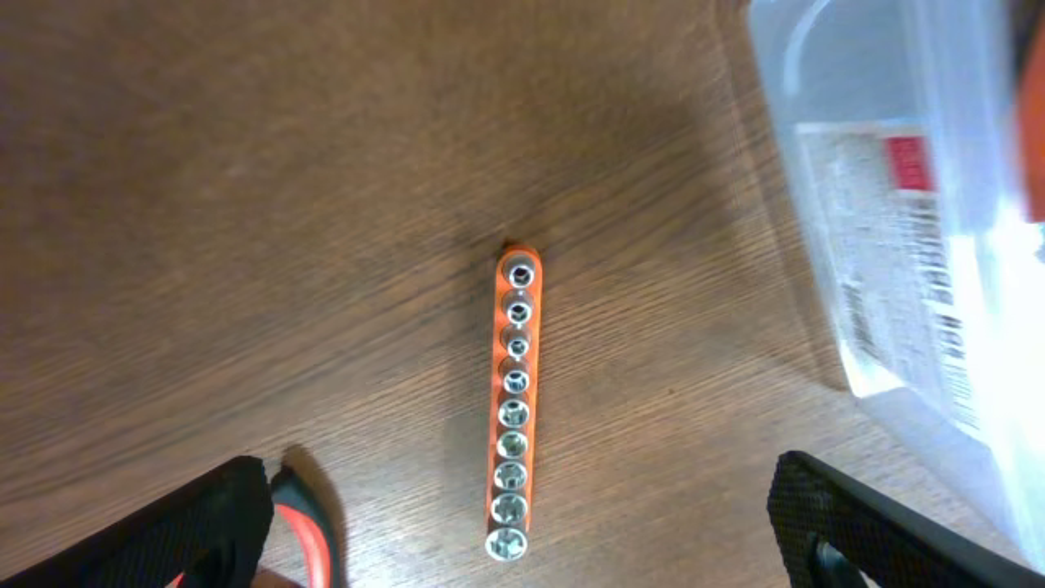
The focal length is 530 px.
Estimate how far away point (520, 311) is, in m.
0.187
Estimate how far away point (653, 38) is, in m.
0.176
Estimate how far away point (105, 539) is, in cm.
6.4
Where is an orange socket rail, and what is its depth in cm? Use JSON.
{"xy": [520, 271], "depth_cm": 18.4}
